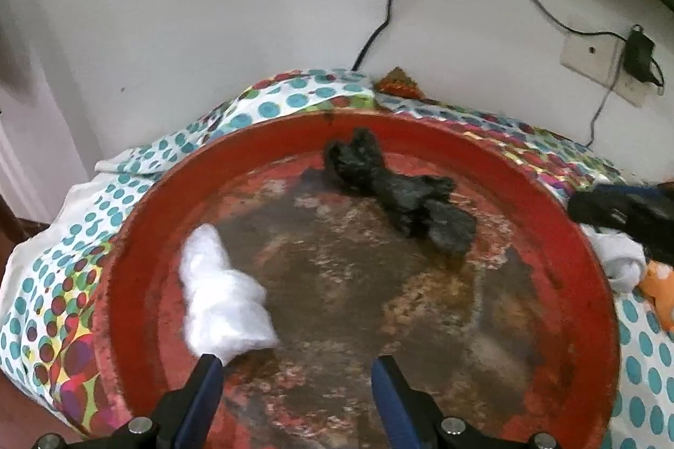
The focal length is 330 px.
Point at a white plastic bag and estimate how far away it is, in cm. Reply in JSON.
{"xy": [221, 299], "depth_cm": 15.2}
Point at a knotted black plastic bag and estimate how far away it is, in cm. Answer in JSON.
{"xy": [401, 197], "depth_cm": 21.0}
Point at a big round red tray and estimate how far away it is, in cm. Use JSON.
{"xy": [130, 245], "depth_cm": 18.5}
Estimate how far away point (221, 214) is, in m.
0.245
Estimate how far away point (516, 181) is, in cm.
22.3
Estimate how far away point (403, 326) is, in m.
0.181
